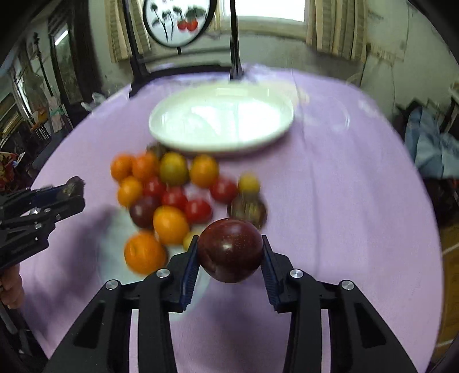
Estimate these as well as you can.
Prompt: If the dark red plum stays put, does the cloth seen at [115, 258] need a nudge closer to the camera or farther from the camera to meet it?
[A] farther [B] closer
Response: [B] closer

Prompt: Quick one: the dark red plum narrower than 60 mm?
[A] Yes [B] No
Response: [A] Yes

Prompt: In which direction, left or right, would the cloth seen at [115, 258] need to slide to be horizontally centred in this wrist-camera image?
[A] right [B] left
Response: [A] right

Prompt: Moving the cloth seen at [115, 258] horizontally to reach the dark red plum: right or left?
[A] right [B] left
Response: [A] right

